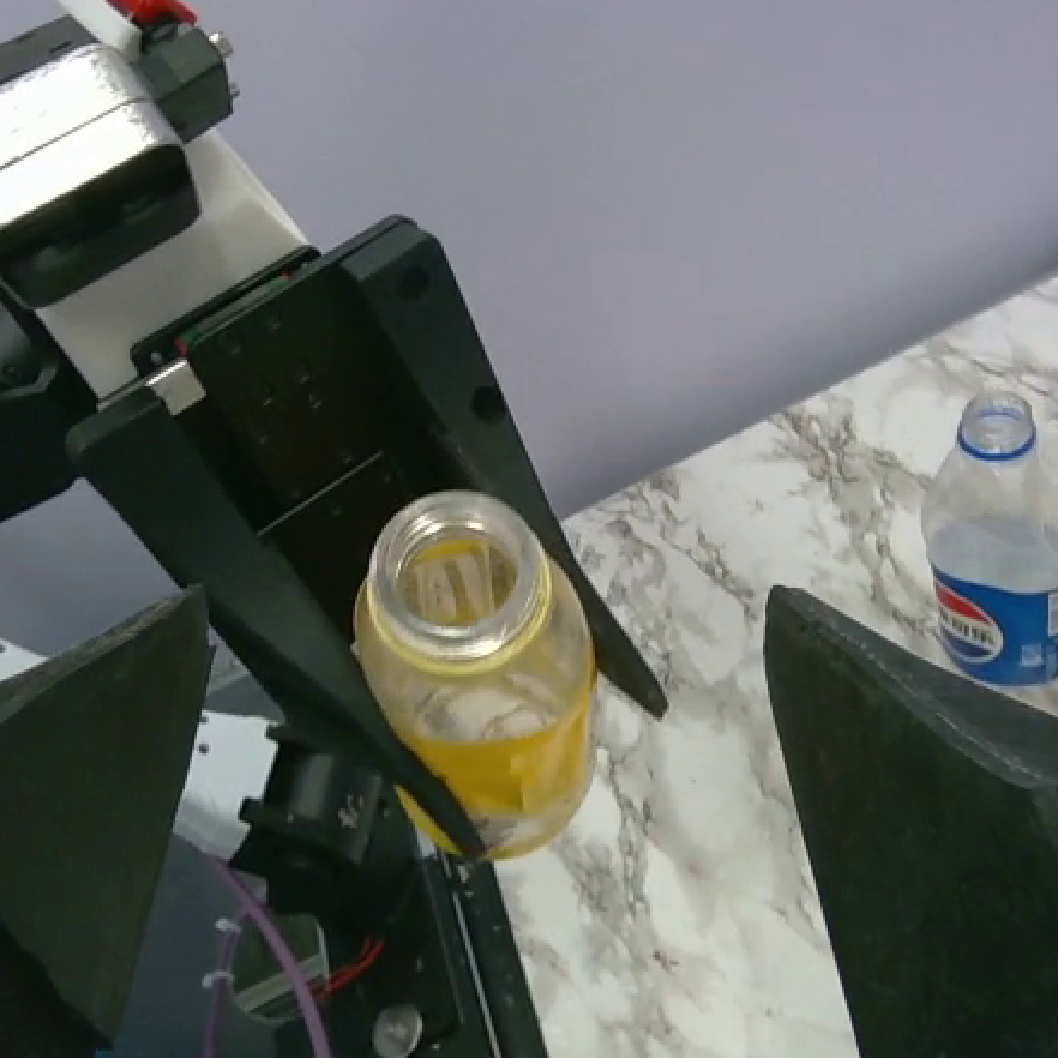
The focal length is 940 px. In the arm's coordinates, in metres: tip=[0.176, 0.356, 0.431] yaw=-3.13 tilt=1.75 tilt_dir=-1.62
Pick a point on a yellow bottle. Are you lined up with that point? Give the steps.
Yellow bottle: at (469, 620)
Going straight down, the gripper lands: below the image
Offset right in the image ~ -0.011 m
Offset up in the image ~ 0.017 m
Image right, in the arm's axes = (cos(yaw), sin(yaw)) = (cos(-3.13), sin(-3.13)) = (-1.000, -0.012)
Image up, in the arm's axes = (-sin(yaw), cos(yaw)) = (0.012, -1.000)
Move = offset right * image right + offset up * image up = -0.011 * (-1.000, -0.012) + 0.017 * (0.012, -1.000) = (0.011, -0.017) m
New position = tip + move = (0.176, 0.356) + (0.011, -0.017) = (0.187, 0.339) m
Distance to move = sqrt(0.011**2 + (-0.017)**2) = 0.02025 m
Lined up (within 0.02 m)? 0.02025 >= 0.02, so no
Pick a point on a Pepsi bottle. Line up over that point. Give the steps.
Pepsi bottle: at (996, 540)
Going straight down, the gripper lands: below the image
Offset right in the image ~ 0.149 m
Offset up in the image ~ 0.208 m
Image right, in the arm's axes = (cos(yaw), sin(yaw)) = (cos(-3.13), sin(-3.13)) = (-1.000, -0.012)
Image up, in the arm's axes = (-sin(yaw), cos(yaw)) = (0.012, -1.000)
Move = offset right * image right + offset up * image up = 0.149 * (-1.000, -0.012) + 0.208 * (0.012, -1.000) = (-0.147, -0.210) m
New position = tip + move = (0.176, 0.356) + (-0.147, -0.210) = (0.029, 0.146) m
Distance to move = sqrt((-0.147)**2 + (-0.210)**2) = 0.256 m
Lined up to begin with (within 0.02 m)? 0.256 >= 0.02, so no
